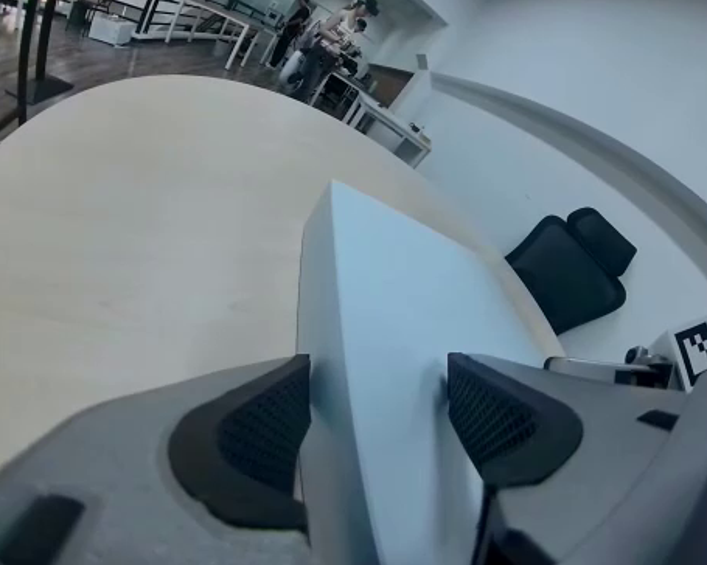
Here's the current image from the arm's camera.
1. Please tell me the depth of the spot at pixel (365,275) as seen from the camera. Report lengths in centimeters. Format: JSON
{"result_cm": 13.8}
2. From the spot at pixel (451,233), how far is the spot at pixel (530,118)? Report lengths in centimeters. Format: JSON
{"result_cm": 144.1}
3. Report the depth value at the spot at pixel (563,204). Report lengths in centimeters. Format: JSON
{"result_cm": 87.8}
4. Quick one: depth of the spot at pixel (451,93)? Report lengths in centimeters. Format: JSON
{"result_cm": 185.0}
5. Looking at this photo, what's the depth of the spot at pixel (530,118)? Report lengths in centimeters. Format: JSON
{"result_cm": 106.1}
